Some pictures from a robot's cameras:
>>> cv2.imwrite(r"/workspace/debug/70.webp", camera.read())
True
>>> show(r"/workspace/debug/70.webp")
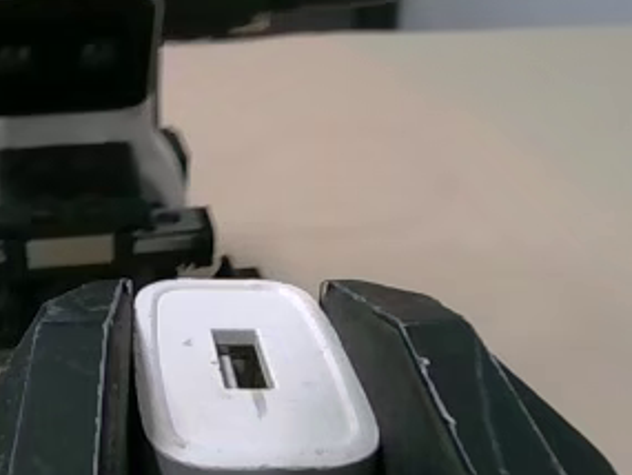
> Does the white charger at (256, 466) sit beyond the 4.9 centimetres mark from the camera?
yes
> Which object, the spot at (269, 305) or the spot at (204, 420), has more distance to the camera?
the spot at (269, 305)
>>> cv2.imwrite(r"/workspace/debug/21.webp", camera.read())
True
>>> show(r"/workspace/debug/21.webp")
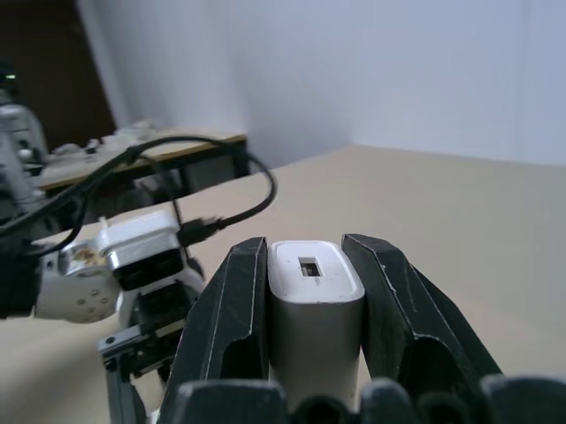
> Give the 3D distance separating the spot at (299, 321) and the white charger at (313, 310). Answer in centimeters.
approximately 0.4 centimetres
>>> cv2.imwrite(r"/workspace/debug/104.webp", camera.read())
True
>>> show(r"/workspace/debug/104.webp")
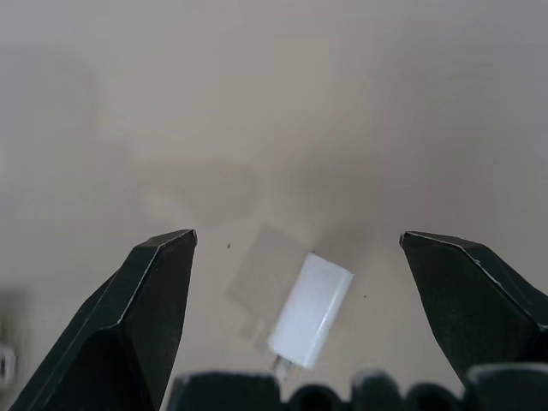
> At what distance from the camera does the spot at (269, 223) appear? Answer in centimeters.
approximately 18.0 centimetres
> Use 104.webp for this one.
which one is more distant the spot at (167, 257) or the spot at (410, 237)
the spot at (410, 237)
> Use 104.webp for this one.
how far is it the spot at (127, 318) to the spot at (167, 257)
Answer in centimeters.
approximately 2.0 centimetres
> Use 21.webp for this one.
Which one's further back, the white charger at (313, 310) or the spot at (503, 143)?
the spot at (503, 143)
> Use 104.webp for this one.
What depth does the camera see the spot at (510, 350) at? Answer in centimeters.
approximately 6.2 centimetres
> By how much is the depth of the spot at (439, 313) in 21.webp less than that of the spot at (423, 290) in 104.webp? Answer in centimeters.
2.9 centimetres
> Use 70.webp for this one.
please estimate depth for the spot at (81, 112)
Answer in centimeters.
approximately 19.2 centimetres
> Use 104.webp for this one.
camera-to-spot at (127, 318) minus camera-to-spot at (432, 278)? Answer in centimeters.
approximately -2.8 centimetres
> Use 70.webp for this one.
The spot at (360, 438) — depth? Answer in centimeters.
approximately 7.9 centimetres
